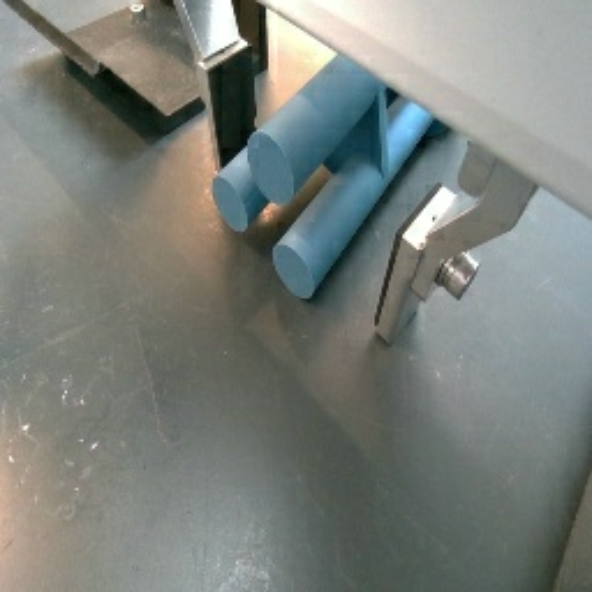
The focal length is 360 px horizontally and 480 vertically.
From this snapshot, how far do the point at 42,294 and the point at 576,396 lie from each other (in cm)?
19.5

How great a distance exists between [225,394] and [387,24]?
91 millimetres

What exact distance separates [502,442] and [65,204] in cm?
19.1

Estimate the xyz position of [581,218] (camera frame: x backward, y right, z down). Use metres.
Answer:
(-0.159, 0.130, -0.026)

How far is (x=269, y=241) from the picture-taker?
0.15m

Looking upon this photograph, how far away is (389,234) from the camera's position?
15.6 cm

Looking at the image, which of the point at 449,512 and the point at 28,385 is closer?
the point at 449,512

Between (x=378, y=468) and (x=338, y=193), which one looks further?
(x=338, y=193)

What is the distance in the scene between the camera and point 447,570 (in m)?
0.09

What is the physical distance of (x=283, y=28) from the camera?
0.26m

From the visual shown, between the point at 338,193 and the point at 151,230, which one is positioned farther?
the point at 151,230

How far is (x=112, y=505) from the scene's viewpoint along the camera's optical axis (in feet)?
0.34

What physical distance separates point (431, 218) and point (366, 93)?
0.139 feet

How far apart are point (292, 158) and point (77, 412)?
0.09 metres

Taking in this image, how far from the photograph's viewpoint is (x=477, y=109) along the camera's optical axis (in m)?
0.06

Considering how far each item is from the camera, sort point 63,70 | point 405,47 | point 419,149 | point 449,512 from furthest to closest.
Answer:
point 63,70 > point 419,149 > point 449,512 > point 405,47

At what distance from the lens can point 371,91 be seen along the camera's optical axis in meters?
0.13

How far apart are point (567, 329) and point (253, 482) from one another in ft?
0.39

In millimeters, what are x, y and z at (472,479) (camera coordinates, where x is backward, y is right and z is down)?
(-105, 54, 41)

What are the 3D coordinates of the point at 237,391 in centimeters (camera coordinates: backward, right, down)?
(-12.0, -1.7, 2.4)

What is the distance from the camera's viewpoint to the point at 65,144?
19.1 centimetres

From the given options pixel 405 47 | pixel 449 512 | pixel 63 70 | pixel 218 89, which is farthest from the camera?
pixel 63 70

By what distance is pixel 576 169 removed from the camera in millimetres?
56
